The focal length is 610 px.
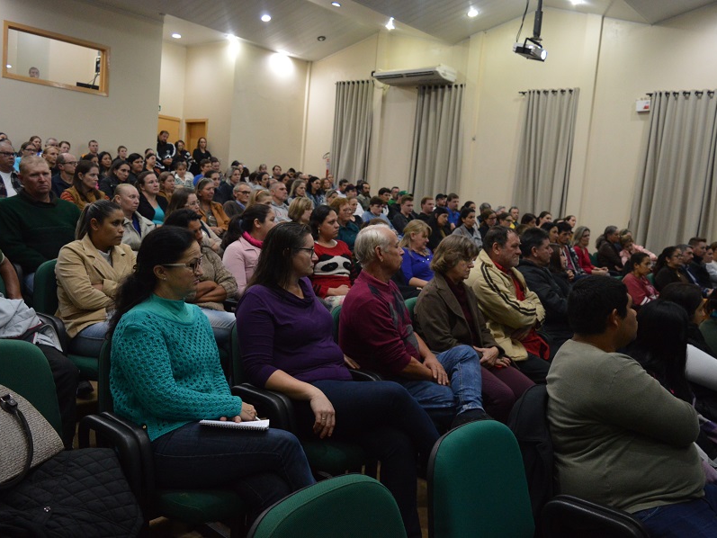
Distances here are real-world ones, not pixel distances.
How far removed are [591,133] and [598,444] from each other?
8748 mm

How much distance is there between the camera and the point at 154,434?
5.61 ft

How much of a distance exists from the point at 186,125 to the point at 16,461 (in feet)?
41.3

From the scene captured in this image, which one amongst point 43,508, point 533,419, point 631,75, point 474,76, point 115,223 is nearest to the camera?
point 43,508

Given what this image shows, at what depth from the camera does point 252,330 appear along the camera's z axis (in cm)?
211

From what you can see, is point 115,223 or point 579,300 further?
point 115,223

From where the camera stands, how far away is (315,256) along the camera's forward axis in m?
3.26

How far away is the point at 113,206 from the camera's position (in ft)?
9.21

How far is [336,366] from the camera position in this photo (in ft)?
7.39

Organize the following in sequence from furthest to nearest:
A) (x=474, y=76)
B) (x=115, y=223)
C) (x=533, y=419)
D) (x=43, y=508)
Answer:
(x=474, y=76), (x=115, y=223), (x=533, y=419), (x=43, y=508)

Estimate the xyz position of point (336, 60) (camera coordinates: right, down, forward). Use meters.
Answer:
(-0.44, -4.31, 12.68)

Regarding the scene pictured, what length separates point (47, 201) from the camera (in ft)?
11.3

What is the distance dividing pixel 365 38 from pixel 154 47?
416 cm

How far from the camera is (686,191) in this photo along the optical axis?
8.56 meters

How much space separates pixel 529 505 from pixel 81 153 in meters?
9.71

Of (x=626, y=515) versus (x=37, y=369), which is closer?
(x=626, y=515)

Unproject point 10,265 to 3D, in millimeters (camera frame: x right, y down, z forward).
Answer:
(-1597, -14, 2857)

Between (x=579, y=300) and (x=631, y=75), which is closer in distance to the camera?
(x=579, y=300)

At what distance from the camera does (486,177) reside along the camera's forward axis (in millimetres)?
10718

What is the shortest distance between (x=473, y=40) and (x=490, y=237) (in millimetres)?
8499

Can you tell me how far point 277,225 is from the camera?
2.33 m

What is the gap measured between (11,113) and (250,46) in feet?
15.4

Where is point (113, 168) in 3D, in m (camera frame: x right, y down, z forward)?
(-2.47, -1.01, 6.27)
